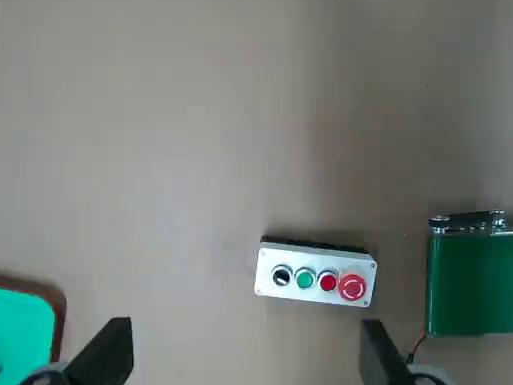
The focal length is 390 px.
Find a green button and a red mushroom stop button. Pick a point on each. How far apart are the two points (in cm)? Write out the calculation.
Green button: pixel (304, 278), depth ≈ 54.7 cm
Red mushroom stop button: pixel (353, 286), depth ≈ 53.9 cm
Gap across the image ≈ 6.8 cm
Depth gap = 54.7 - 53.9 = 0.8 cm
Distance = √(gap across the image² + depth gap²) = √(6.8² + 0.8²) = 6.8 cm
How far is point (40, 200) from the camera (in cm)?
60.2
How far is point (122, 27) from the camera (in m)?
0.561
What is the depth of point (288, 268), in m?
0.551
